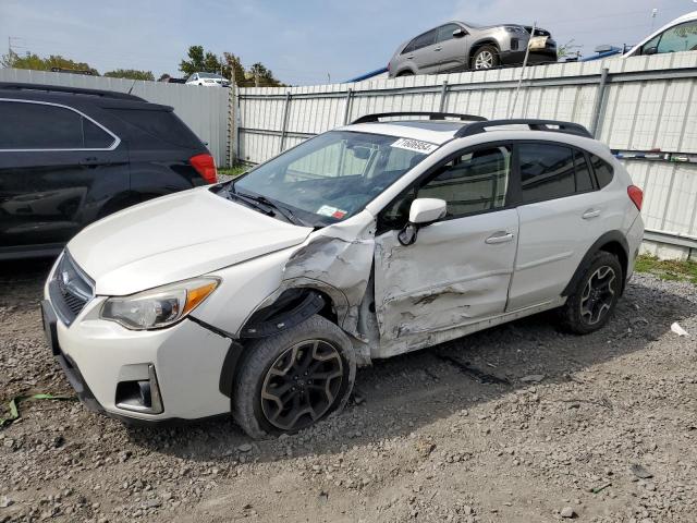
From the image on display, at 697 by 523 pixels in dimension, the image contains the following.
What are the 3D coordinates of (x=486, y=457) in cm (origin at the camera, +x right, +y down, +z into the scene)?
(75, 107, 286)

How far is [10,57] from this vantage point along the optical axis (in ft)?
102

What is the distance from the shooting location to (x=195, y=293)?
2.46 m

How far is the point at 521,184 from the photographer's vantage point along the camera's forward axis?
373 cm

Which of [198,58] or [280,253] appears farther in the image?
[198,58]

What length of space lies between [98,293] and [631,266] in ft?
14.0

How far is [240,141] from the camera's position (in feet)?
52.7

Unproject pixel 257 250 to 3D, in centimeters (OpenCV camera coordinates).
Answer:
(-47, -6, 268)

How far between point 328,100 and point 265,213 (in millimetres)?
10309

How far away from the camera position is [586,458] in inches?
114

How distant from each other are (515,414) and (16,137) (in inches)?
179

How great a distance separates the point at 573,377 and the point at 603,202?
1.46m

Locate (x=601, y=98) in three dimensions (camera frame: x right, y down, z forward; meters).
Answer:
(3.71, -2.39, 7.67)

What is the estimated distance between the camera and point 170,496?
2.42 metres

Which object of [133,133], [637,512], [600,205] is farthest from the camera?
[133,133]

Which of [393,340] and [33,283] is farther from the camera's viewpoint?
[33,283]

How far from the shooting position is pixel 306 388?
2.88 metres

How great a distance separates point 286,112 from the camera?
46.5 ft

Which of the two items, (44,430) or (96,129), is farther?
(96,129)

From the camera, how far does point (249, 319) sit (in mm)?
2574

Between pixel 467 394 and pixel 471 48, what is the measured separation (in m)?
9.61

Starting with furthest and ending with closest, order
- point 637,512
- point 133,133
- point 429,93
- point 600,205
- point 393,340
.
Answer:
point 429,93, point 133,133, point 600,205, point 393,340, point 637,512

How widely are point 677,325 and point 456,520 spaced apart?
3630 millimetres
